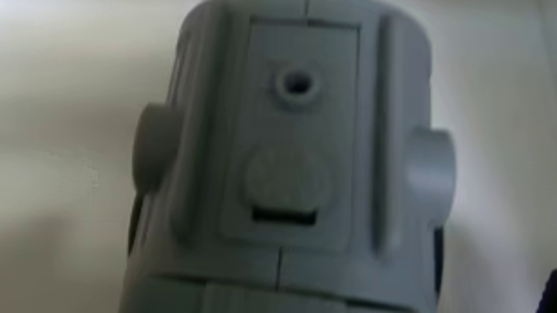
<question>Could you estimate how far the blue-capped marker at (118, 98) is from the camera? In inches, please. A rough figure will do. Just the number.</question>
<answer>Can't see any blue-capped marker</answer>
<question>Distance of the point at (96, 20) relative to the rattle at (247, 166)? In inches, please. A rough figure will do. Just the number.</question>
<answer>Not in the image</answer>
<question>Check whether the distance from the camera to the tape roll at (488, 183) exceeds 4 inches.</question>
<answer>Not in view</answer>
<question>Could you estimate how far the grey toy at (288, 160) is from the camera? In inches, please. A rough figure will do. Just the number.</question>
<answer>3</answer>
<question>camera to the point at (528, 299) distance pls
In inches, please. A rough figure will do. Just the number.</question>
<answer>6</answer>
